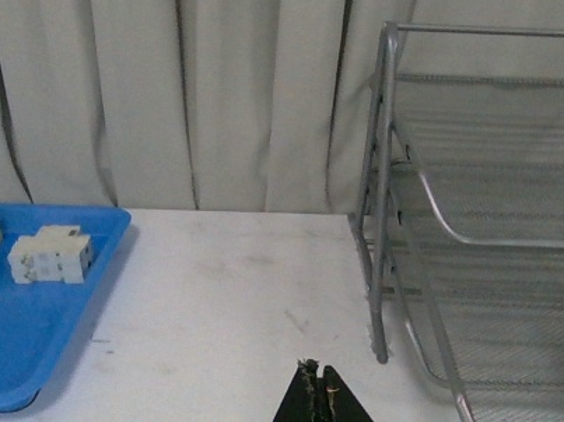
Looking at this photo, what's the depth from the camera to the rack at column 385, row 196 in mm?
~511 mm
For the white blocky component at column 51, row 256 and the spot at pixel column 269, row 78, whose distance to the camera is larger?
the spot at pixel column 269, row 78
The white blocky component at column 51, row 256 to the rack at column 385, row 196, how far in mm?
~346 mm
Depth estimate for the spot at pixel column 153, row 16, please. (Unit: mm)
~613 mm
